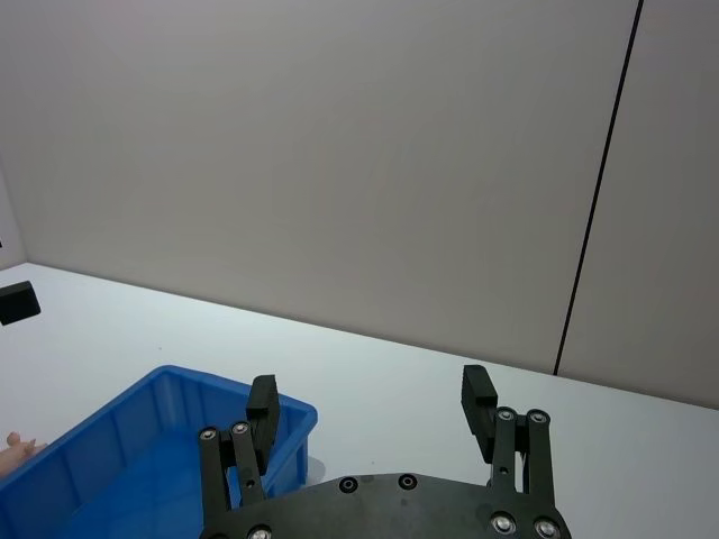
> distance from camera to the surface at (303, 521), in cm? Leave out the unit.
9.6
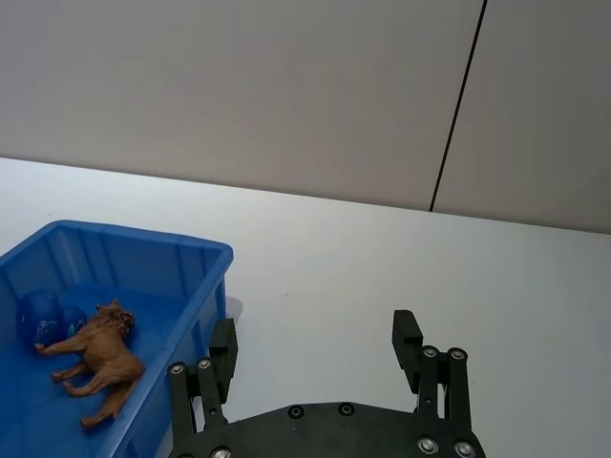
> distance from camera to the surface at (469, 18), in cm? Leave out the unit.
43.5
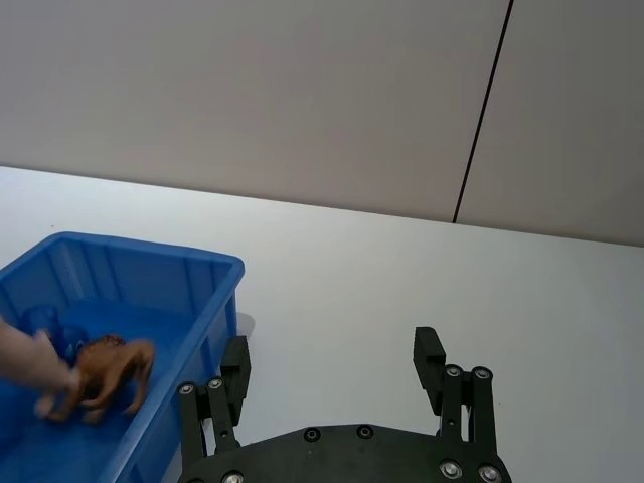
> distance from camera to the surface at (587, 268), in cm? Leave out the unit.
48.2
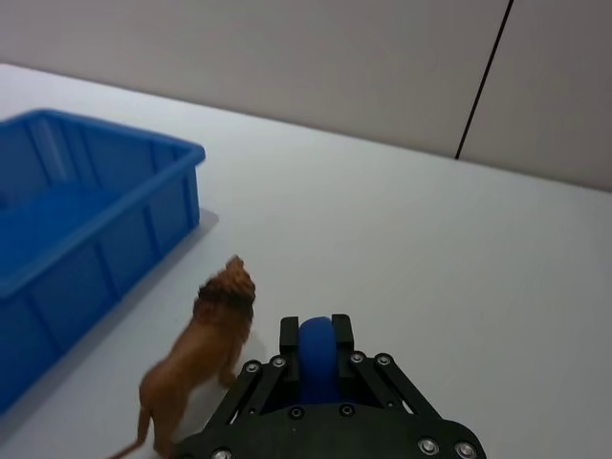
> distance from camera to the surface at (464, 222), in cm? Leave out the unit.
38.7
